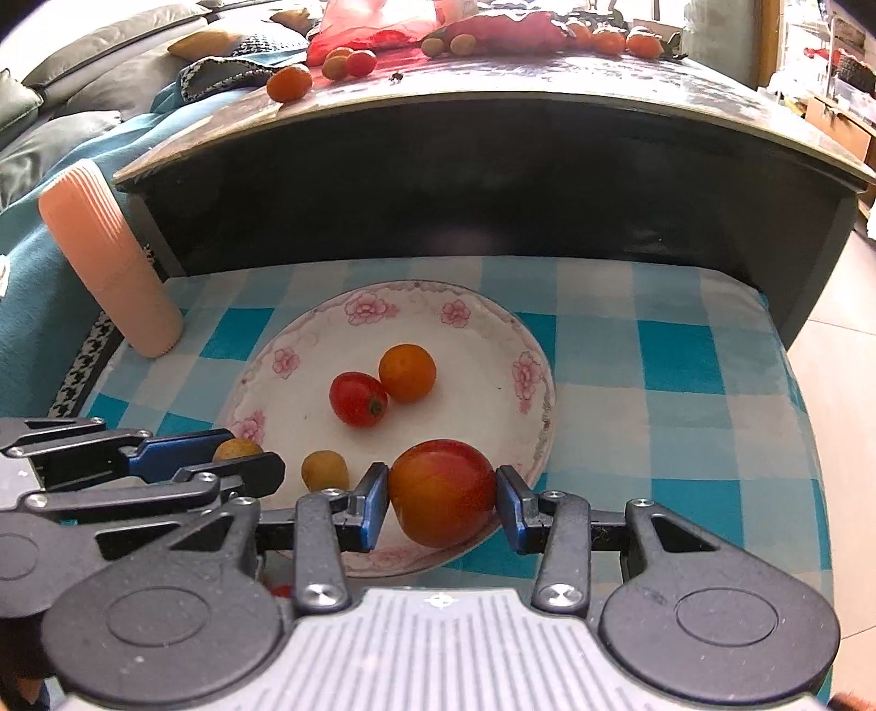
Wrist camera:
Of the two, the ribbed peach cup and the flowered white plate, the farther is the ribbed peach cup.
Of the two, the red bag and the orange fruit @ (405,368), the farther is the red bag.
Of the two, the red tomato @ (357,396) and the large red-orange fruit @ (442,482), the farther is the red tomato.
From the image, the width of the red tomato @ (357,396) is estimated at 32 mm.
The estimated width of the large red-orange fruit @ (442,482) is 34 mm.
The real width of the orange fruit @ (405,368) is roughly 30 mm.
